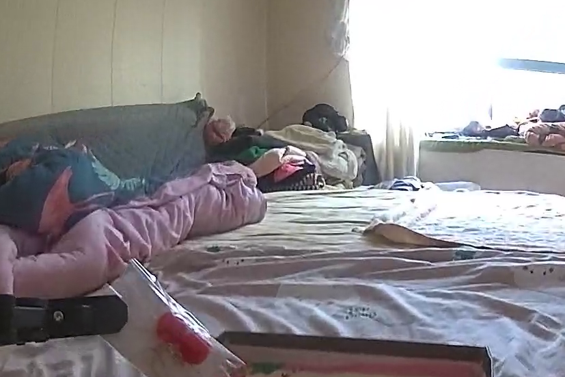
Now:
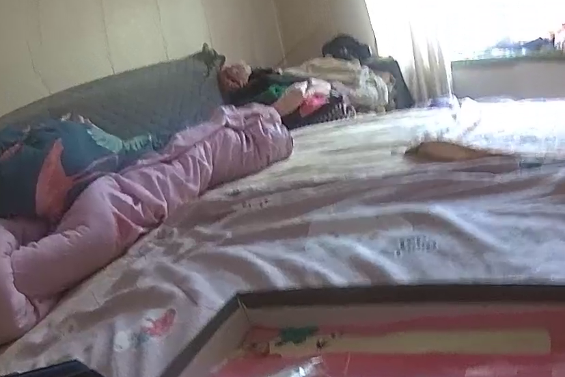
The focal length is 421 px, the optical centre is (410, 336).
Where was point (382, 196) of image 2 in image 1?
[339, 270]
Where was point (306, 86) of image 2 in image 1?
[283, 152]
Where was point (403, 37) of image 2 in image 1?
[379, 116]
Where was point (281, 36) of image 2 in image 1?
[267, 96]
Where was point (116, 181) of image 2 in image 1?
[110, 216]
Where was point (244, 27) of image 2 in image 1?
[235, 82]
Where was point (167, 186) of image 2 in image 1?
[153, 230]
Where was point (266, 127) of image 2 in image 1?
[245, 189]
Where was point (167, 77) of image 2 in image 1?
[159, 120]
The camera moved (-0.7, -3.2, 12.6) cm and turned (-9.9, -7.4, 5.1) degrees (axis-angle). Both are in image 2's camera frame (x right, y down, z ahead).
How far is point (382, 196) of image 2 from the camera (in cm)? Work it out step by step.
Same point in image 1: (339, 270)
Lens distortion: too large to triangulate
Depth ≈ 58.9 cm
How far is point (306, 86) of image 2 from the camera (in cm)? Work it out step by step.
Same point in image 1: (283, 152)
Lens distortion: too large to triangulate
Depth ≈ 179.8 cm
